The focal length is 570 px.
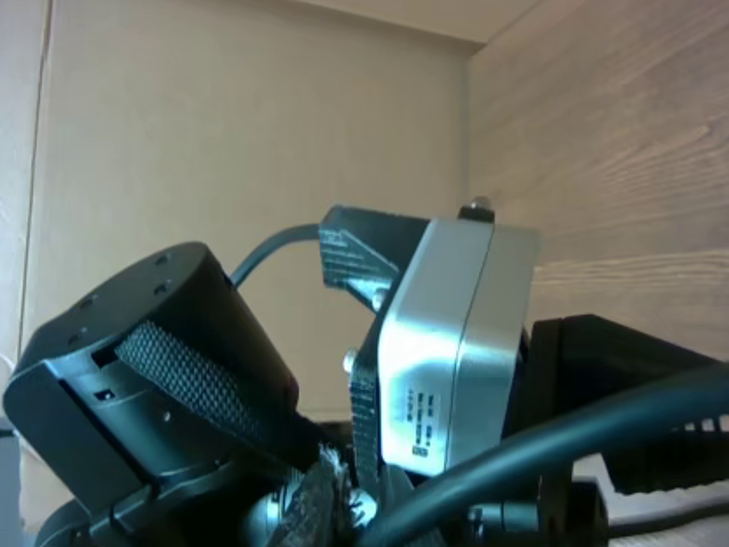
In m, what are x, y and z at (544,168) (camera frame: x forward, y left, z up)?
(0.786, -0.250, 0.145)

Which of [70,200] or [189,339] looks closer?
[189,339]

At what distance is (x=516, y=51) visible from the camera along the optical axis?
86.1 cm

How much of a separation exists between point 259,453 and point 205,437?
0.018m

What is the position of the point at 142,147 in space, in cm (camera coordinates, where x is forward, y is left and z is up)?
(83.9, 32.6, 18.5)

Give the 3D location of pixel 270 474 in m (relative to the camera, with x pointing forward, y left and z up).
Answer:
(0.178, 0.030, -0.064)

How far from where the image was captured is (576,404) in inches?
6.49

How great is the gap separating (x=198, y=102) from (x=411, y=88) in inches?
13.97

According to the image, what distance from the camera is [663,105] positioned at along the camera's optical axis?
594mm

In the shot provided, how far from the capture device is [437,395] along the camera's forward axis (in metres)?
0.113

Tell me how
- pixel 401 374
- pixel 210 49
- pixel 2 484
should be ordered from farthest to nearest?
pixel 2 484, pixel 210 49, pixel 401 374

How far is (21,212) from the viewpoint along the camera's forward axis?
0.786 meters

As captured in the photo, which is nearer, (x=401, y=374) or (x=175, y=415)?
(x=401, y=374)

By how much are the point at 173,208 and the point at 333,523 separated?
0.836 metres

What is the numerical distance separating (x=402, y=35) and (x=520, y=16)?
0.205 m

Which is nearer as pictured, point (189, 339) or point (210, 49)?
point (189, 339)

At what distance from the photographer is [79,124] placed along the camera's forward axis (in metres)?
0.814

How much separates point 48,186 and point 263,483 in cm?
76.6

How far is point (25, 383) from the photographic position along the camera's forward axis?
0.508 feet

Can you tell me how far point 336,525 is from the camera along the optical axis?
0.236ft

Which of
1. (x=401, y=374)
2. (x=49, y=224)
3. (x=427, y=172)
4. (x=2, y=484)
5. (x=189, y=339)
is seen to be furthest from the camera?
(x=2, y=484)

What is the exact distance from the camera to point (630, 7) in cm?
64.7

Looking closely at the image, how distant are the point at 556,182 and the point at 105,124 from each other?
64.2 cm
